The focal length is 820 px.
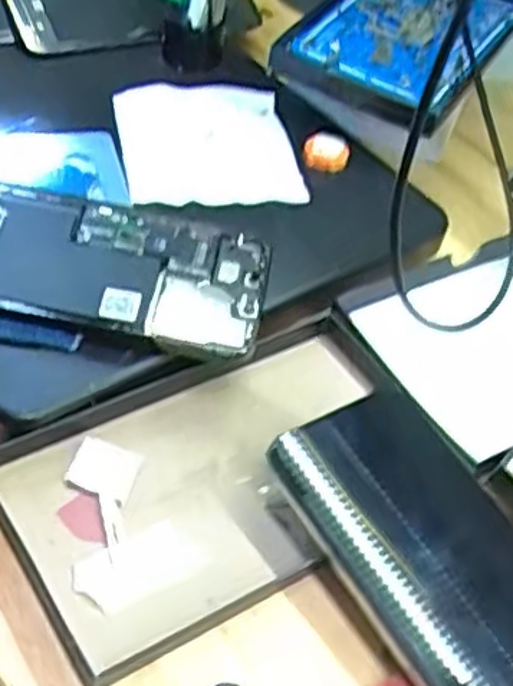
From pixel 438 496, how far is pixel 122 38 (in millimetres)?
328

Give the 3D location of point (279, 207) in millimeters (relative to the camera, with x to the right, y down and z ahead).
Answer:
(11, -66, 412)

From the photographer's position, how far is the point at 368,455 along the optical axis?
0.311m

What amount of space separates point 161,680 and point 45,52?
13.76 inches

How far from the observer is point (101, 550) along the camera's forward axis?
299mm

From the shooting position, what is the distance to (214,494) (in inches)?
12.82

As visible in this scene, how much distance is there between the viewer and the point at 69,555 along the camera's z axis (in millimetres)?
295

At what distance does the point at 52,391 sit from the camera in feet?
1.085

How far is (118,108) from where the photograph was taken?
448 mm

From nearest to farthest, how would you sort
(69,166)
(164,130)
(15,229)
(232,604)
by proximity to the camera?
(232,604), (15,229), (69,166), (164,130)

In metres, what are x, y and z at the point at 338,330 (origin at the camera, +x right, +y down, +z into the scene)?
(0.038, -0.006, 0.388)

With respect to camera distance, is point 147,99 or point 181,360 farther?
point 147,99

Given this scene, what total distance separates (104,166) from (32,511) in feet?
0.611

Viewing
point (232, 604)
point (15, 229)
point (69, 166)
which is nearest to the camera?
point (232, 604)

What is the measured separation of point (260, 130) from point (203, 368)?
16.7 centimetres

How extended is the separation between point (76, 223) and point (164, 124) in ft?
0.342

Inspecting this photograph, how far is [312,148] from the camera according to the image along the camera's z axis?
440 millimetres

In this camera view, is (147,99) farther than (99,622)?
Yes

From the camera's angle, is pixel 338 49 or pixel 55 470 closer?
pixel 55 470

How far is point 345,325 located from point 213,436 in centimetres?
8.9

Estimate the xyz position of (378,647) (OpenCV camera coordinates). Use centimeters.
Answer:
(4.4, 10.9, 29.2)

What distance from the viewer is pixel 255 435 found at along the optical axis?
1.135 feet

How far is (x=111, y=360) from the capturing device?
1.108 feet
